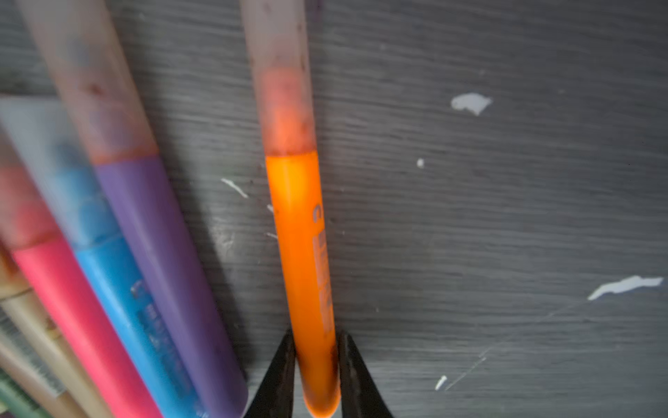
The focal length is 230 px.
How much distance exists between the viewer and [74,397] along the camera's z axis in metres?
0.09

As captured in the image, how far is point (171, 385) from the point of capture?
0.08 meters

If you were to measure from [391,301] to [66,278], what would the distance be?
107 mm

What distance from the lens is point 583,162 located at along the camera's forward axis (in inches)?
3.26

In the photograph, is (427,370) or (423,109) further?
(427,370)

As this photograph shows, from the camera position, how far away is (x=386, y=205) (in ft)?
0.27

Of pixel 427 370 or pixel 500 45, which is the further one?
pixel 427 370

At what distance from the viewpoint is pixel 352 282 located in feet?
0.29

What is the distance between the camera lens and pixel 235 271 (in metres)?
0.09

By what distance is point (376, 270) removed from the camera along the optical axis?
0.292 feet

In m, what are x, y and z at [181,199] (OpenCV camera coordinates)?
(-0.045, -0.003, 0.076)

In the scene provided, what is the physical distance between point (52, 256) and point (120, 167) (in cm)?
3.3

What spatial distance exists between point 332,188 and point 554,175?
0.08m

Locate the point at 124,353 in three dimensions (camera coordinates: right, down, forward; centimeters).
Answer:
(-6.7, 4.5, 7.9)

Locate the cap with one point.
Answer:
(275, 54)

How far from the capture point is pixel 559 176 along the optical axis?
8.4cm

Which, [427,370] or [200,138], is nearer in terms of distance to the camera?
[200,138]

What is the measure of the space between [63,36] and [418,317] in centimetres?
13.6
